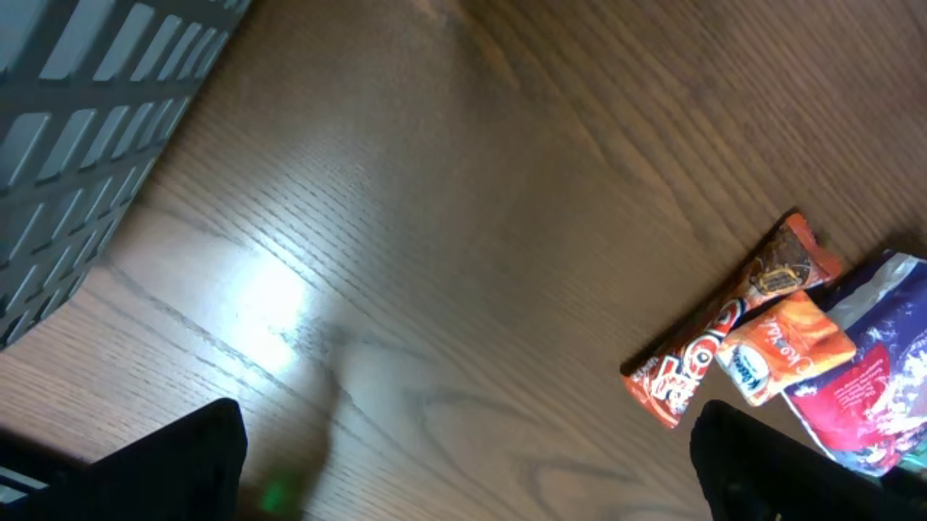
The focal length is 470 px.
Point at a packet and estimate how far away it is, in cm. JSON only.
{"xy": [790, 267], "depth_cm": 32.3}
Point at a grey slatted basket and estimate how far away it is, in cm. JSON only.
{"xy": [107, 60], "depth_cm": 13.6}
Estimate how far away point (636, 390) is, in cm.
35.2
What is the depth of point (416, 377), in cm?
34.4
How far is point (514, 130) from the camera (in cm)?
30.1
